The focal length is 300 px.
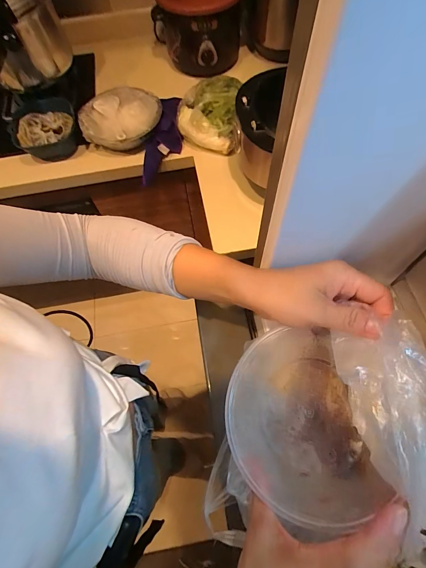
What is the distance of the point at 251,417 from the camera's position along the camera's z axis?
26.0 centimetres

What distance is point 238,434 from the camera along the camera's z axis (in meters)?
0.256

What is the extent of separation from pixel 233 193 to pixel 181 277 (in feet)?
1.642

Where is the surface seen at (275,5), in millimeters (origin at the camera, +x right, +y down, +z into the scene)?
(171, -762, 829)

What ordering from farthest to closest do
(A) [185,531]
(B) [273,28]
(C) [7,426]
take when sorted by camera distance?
(A) [185,531]
(B) [273,28]
(C) [7,426]

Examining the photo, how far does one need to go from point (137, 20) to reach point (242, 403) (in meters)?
1.190

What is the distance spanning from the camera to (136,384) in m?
0.486

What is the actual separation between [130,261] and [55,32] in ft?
2.807

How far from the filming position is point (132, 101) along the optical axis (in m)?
0.810

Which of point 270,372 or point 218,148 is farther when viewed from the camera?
point 218,148

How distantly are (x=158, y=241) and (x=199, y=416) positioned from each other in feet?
3.882

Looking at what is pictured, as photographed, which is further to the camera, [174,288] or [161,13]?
[161,13]

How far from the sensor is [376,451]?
7.79 inches

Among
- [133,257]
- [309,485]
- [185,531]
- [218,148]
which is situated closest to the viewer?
[309,485]

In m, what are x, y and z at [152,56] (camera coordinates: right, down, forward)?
(-0.200, -0.748, 0.998)

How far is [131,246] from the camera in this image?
0.316 meters

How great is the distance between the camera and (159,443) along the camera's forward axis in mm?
979

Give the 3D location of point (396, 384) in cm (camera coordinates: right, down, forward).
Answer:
(11.2, 6.1, 18.5)

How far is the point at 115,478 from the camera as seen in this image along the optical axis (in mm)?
376

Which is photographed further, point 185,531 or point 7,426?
point 185,531

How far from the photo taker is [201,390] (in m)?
1.318

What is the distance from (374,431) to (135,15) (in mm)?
1254

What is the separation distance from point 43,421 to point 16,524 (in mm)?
60
